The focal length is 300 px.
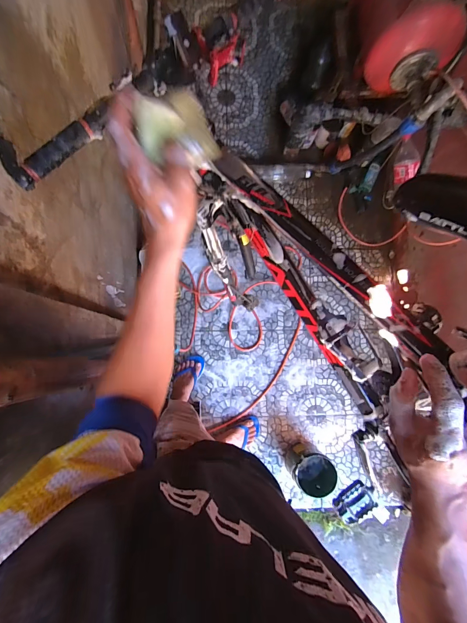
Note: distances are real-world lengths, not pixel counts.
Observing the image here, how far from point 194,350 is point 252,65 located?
155.3 cm

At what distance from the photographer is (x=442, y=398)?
28.3 centimetres

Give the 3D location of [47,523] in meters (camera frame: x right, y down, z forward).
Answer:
(-0.106, 0.120, 0.166)

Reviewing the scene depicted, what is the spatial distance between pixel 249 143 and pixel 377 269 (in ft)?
3.045

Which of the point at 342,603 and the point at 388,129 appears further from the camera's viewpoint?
the point at 388,129

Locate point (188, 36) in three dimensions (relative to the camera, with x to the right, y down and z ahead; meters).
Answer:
(-0.073, -0.436, 0.482)

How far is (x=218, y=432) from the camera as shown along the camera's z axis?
56.07 inches

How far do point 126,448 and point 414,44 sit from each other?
4.919 ft

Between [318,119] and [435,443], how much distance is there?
4.669 feet

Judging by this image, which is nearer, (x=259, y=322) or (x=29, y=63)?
(x=29, y=63)

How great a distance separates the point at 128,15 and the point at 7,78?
34.9cm

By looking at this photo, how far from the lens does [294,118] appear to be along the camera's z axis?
1350mm

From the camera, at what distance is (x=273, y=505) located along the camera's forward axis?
377 mm

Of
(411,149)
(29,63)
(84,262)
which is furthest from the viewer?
(411,149)

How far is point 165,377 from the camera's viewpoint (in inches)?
16.34

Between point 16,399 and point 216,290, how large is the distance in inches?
48.96

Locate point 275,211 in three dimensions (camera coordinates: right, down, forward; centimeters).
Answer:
(6.3, -15.2, 46.5)

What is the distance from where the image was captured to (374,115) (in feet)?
4.460

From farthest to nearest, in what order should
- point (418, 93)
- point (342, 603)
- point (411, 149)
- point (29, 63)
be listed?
point (411, 149)
point (418, 93)
point (29, 63)
point (342, 603)

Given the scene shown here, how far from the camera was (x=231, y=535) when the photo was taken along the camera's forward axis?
0.812ft

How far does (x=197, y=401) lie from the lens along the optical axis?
140.9 centimetres

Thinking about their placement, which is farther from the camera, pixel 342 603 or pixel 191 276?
pixel 191 276

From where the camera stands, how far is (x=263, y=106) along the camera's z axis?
1619 millimetres
